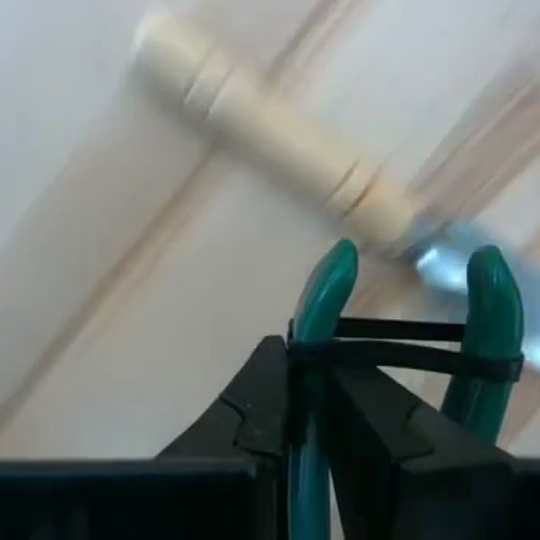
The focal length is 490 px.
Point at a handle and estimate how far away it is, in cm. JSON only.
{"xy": [224, 96], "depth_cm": 14.2}
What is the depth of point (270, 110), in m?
0.146
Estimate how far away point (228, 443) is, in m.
0.061
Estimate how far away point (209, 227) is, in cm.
15.5
